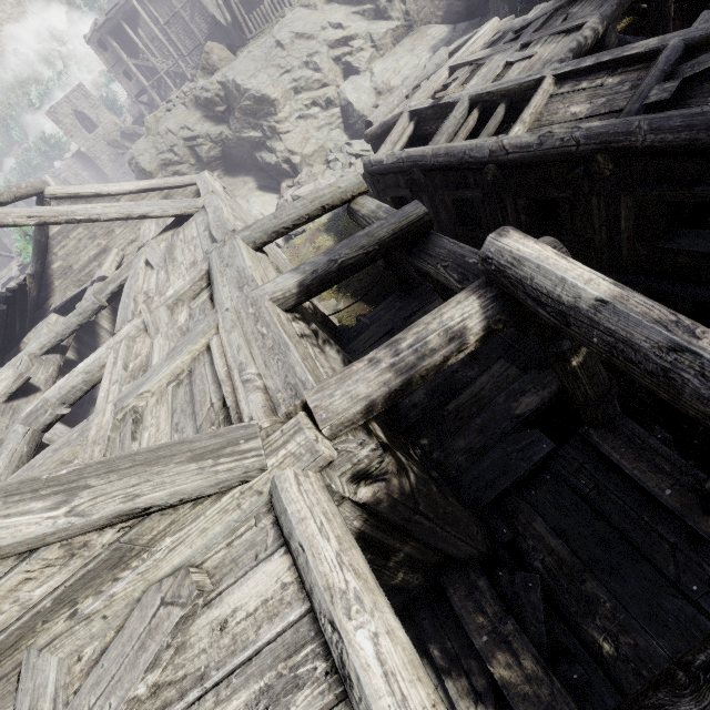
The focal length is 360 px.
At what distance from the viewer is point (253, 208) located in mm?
19266

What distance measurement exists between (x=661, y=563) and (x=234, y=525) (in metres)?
4.05

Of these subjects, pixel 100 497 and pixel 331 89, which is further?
pixel 331 89

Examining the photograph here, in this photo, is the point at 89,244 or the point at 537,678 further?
the point at 89,244

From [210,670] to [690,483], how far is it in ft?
14.9

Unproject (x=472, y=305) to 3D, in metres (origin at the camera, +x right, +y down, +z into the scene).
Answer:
(0.91, -0.38, 2.77)

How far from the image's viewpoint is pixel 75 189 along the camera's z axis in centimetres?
1204

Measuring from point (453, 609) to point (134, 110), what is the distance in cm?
8702

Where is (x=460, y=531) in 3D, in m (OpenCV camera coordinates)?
(1.11, 1.85, 3.71)

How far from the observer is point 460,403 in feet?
18.2

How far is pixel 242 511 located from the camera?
2537 millimetres

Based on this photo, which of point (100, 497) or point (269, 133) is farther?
point (269, 133)

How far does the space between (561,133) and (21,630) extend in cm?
922

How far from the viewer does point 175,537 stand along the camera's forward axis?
8.38 feet

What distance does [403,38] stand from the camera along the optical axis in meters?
20.4

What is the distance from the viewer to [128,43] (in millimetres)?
37656

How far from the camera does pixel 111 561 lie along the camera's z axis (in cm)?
248

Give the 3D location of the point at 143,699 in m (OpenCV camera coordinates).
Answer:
(-1.34, 2.19, 2.26)

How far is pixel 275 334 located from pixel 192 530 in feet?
6.00

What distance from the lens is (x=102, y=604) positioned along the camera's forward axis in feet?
8.41

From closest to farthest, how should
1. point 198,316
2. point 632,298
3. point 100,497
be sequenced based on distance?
point 632,298 < point 100,497 < point 198,316

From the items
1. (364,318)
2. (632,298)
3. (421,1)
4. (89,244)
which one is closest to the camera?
(632,298)

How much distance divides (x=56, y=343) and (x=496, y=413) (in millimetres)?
11381
